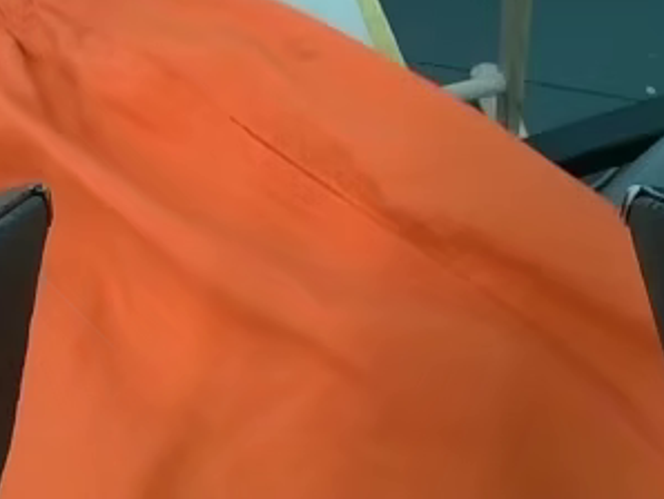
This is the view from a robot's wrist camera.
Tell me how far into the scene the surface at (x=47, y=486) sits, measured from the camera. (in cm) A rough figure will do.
21 cm.
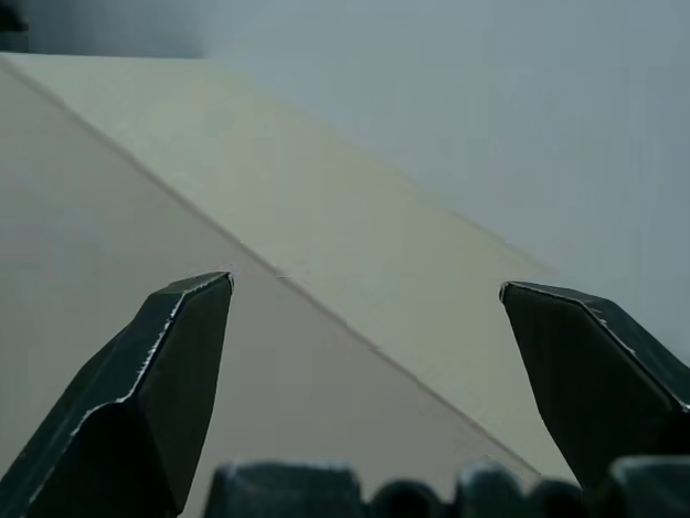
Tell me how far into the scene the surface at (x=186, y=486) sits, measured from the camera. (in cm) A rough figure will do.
7 cm.
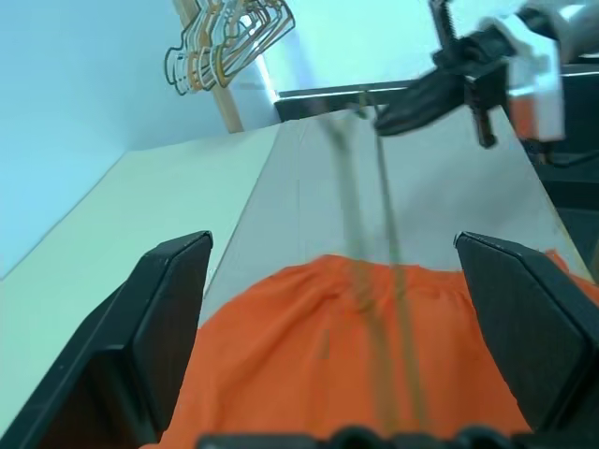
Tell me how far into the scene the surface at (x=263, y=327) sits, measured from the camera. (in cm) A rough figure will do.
33 cm.
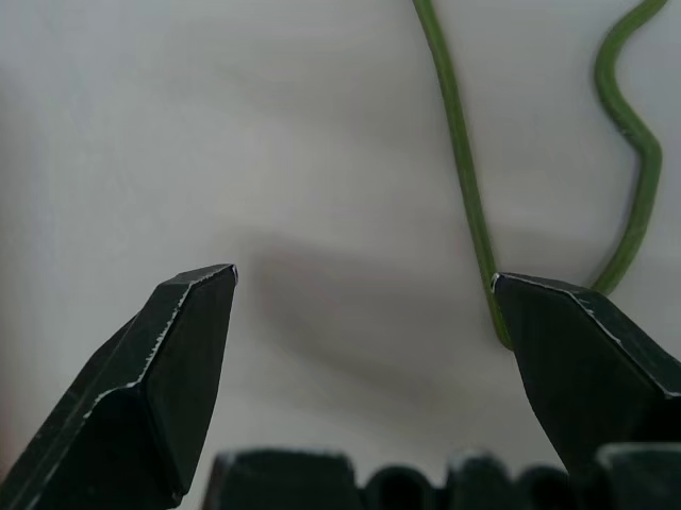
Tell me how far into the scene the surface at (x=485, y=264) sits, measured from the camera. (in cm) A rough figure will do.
12 cm.
